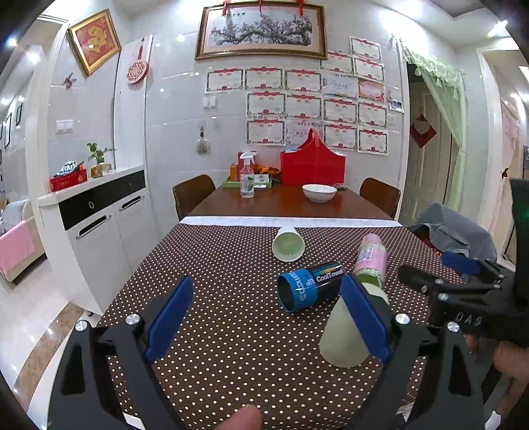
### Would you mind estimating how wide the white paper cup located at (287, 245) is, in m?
Maybe 0.075 metres.

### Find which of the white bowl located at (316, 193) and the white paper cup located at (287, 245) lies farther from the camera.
The white bowl is the farther one.

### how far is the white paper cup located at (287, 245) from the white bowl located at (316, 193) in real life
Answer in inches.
Close to 19.4 inches.

